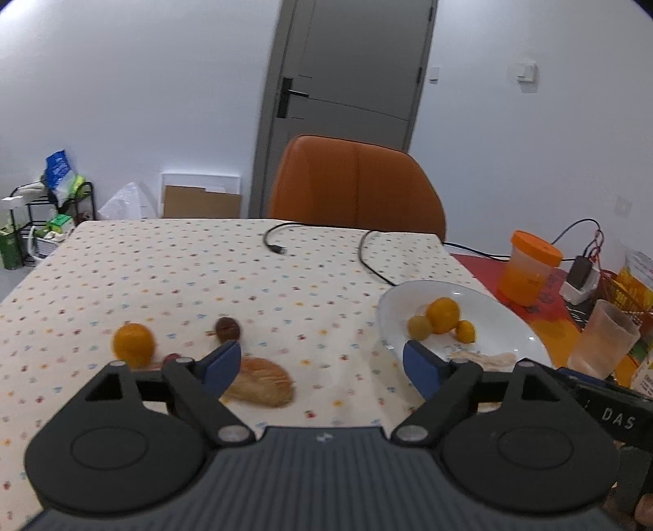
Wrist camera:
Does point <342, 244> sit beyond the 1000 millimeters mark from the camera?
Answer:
no
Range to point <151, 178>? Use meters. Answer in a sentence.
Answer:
In this image, the depth of point <151, 178> is roughly 1.465 meters.
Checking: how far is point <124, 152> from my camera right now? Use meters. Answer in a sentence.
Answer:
From the lens, point <124, 152> is about 1.342 meters away.
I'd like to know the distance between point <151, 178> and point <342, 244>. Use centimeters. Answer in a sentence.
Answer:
From point <151, 178> to point <342, 244> it is 147.9 centimeters.
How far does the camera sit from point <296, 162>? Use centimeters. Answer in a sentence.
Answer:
Seen from the camera, point <296, 162> lies at a depth of 58.9 centimeters.
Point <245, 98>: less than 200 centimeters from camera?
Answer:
yes
